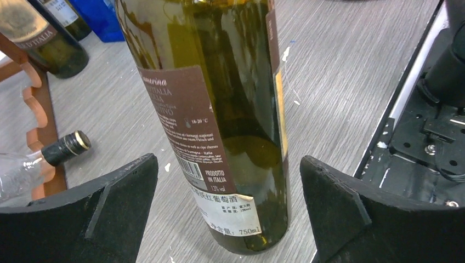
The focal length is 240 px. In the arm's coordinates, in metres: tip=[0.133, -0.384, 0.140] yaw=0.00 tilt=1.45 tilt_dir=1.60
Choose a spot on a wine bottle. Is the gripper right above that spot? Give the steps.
Wine bottle: at (33, 29)
Where the gripper would land: (228, 161)
Offset right in the picture ≈ -0.300 m
Offset up in the picture ≈ 0.249 m
Picture right, in the arm's axes = (cos(yaw), sin(yaw)) = (cos(0.00), sin(0.00)) = (1.000, 0.000)
Picture up, in the arm's axes = (-sin(yaw), cos(yaw)) = (0.000, 1.000)
Move = offset right × picture right + offset up × picture up = -0.300 × (1.000, 0.000) + 0.249 × (0.000, 1.000) = (-0.300, 0.249) m
Goal = tip + move = (0.133, -0.384) + (-0.300, 0.249) = (-0.167, -0.135) m
Distance to move = √((-0.300)² + 0.249²) = 0.390 m
Lined up (within 0.02 m)? 0.390 ≥ 0.02, so no
